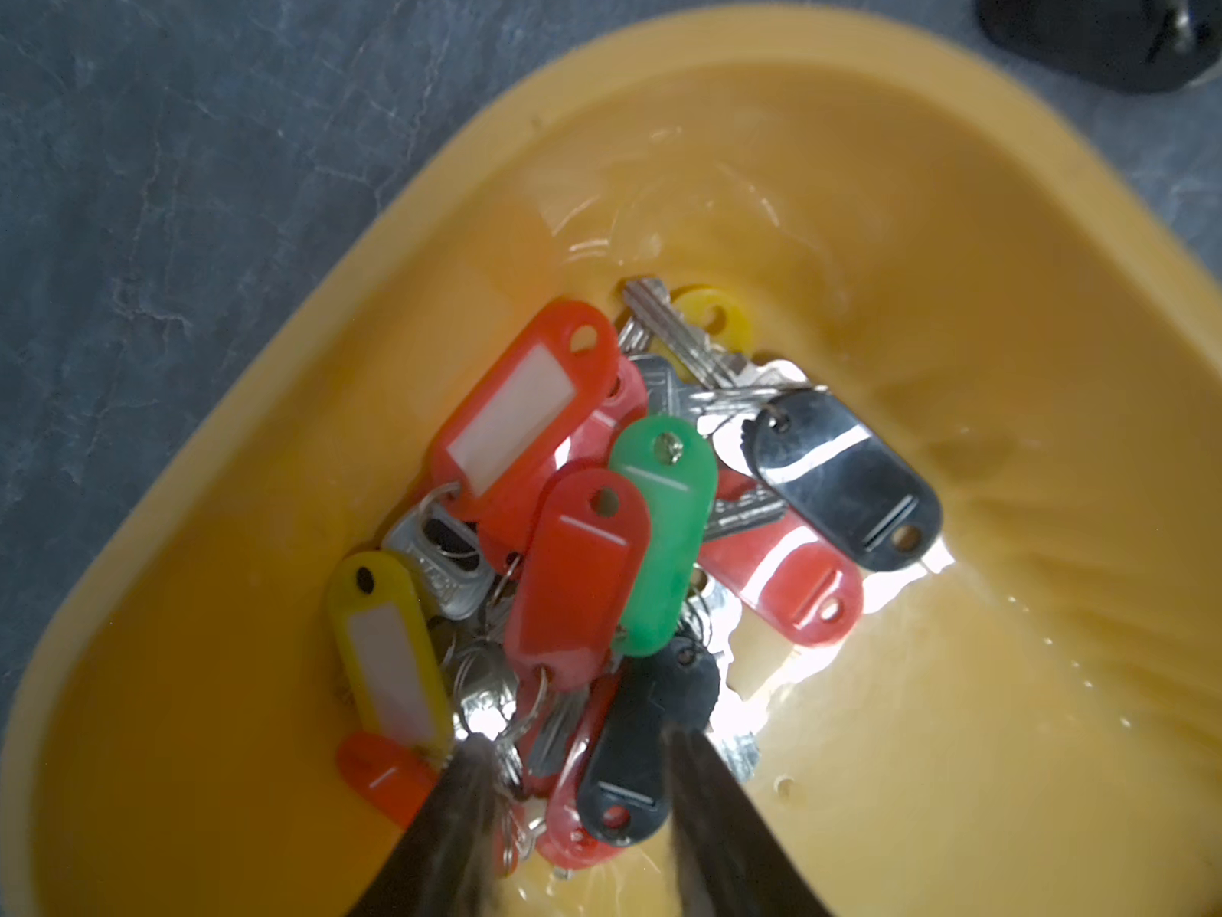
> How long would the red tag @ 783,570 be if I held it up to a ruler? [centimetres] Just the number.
3.2
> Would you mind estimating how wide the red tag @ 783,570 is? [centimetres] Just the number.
2.1
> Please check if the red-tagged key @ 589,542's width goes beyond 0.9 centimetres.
yes
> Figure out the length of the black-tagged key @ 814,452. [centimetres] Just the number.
4.6
